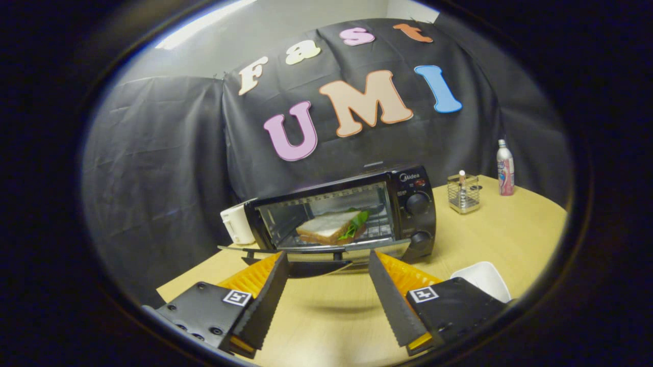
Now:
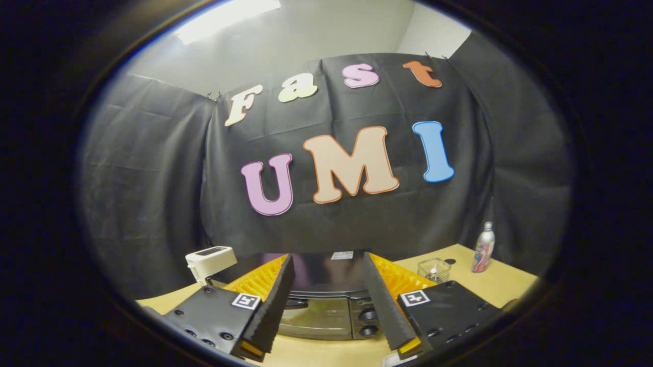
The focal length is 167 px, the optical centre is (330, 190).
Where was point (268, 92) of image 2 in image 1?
[274, 60]
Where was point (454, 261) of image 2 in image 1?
[480, 187]
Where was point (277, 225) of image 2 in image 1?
[305, 167]
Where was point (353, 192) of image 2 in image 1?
[372, 124]
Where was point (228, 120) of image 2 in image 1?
[241, 89]
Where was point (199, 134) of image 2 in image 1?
[215, 108]
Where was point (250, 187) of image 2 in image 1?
[274, 138]
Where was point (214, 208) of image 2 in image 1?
[242, 168]
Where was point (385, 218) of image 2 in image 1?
[406, 147]
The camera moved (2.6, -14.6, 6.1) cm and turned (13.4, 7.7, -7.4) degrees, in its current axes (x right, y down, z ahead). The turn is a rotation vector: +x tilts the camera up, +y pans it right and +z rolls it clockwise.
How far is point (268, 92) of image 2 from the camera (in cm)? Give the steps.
Same point in image 1: (274, 60)
Lens distortion: too large to triangulate
Depth ~ 77.0 cm
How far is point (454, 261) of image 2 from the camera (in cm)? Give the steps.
Same point in image 1: (480, 187)
Lens distortion: too large to triangulate
Depth ~ 44.6 cm
